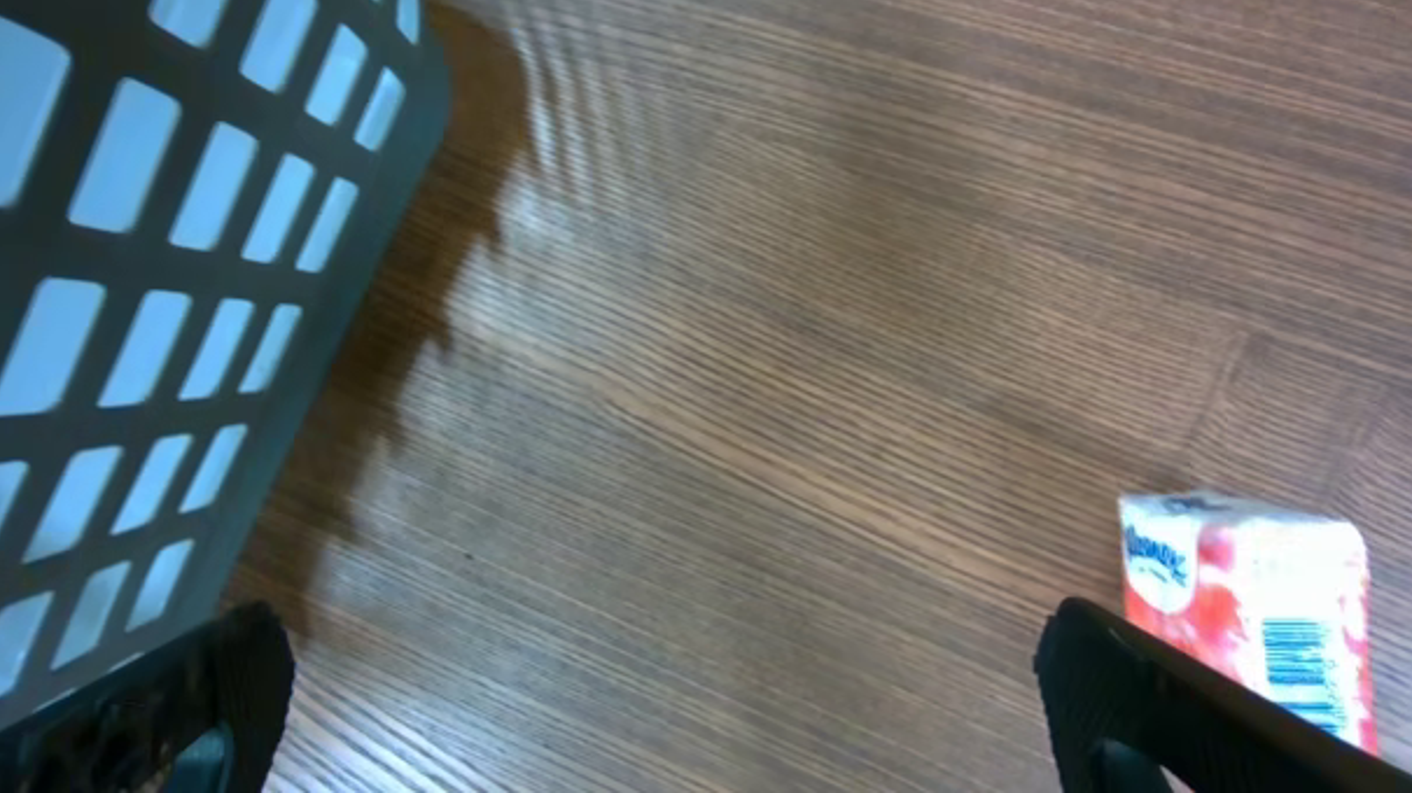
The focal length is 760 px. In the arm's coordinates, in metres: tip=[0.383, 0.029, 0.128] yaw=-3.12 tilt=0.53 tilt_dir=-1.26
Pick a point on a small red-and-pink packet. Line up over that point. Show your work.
Small red-and-pink packet: pixel (1245, 570)
Where the gripper would land: (742, 508)
Offset right in the image ~ 0.113 m
Offset up in the image ~ -0.004 m
Image right, in the arm's axes = (cos(yaw), sin(yaw)) = (cos(-3.12), sin(-3.12)) = (-1.000, -0.022)
Image up, in the arm's axes = (-sin(yaw), cos(yaw)) = (0.022, -1.000)
Move = offset right * image right + offset up * image up = 0.113 * (-1.000, -0.022) + (-0.004) * (0.022, -1.000) = (-0.113, 0.002) m
Target = tip + move = (0.383, 0.029) + (-0.113, 0.002) = (0.270, 0.031) m
Distance to move = sqrt((-0.113)**2 + 0.002**2) = 0.113 m
Already lined up (within 0.02 m)? 0.113 >= 0.02, so no
